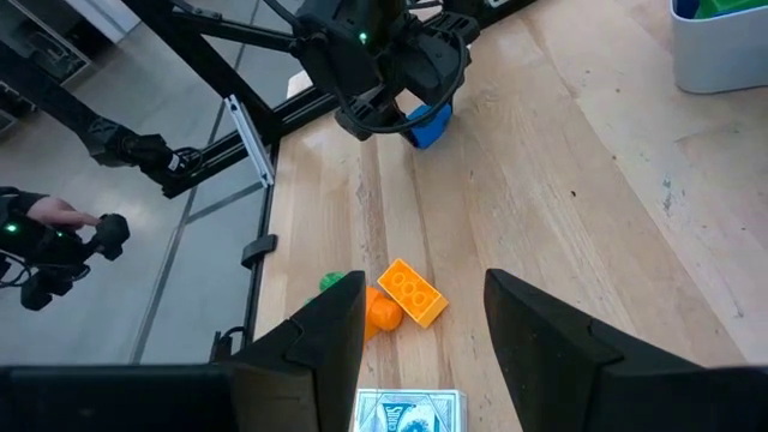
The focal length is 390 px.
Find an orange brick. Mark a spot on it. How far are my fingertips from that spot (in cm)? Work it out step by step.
Where the fingertips would meet: pixel (423, 284), depth ≈ 10.9 cm
Orange brick: pixel (420, 299), depth ≈ 35.2 cm
Ahead = object depth - fingertip depth = 35.2 - 10.9 = 24.3 cm
Right of the fingertips ≈ 2.1 cm
Down from the fingertips ≈ 5.5 cm
Distance = √(ahead² + right² + down²) = √(24.3² + 2.1² + 5.5²) = 25.0 cm
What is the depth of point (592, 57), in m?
0.42
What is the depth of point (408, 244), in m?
0.41
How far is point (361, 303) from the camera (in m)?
0.09
